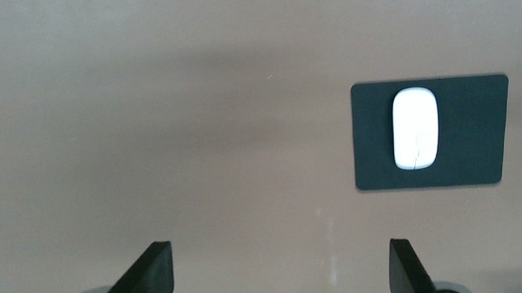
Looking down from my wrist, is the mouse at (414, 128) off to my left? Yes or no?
No.
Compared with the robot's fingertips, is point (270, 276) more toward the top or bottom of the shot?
Point (270, 276) is nearer the bottom of the shot than the robot's fingertips.
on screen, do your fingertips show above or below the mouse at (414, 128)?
The fingertips appear below the mouse at (414, 128) in the photo.
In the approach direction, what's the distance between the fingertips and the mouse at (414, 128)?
Estimated 321 millimetres.
